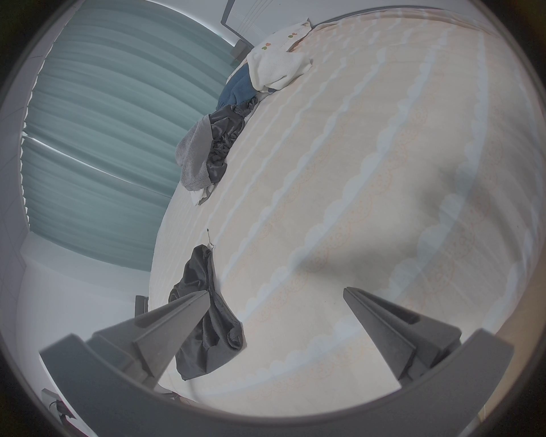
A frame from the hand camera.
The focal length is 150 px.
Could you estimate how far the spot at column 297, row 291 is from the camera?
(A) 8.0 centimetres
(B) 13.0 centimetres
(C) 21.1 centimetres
(B)
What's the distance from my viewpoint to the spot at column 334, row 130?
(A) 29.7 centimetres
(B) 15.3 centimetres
(B)
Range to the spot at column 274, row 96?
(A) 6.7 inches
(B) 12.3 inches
(B)
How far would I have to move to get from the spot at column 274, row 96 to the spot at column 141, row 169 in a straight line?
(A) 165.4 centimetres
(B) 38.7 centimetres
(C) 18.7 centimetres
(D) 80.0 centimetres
(A)
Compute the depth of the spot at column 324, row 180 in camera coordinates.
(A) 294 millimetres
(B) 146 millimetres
(B)
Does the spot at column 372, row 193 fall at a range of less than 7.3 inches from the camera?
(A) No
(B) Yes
(B)
